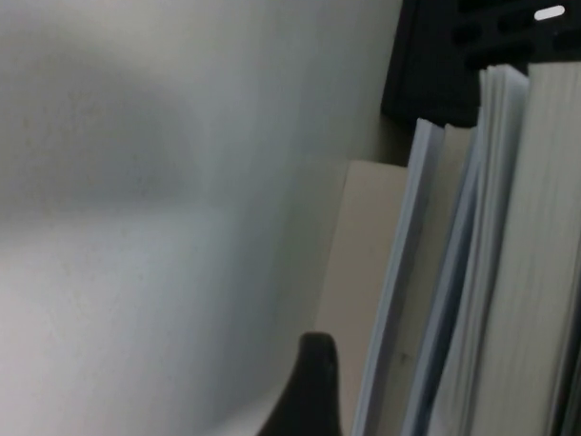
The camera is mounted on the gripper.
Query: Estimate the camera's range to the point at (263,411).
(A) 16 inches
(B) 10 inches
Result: (B) 10 inches
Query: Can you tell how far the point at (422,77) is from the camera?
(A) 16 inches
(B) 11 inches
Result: (B) 11 inches
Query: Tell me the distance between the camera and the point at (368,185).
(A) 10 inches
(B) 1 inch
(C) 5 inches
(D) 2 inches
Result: (A) 10 inches
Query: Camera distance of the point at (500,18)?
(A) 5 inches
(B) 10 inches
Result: (B) 10 inches
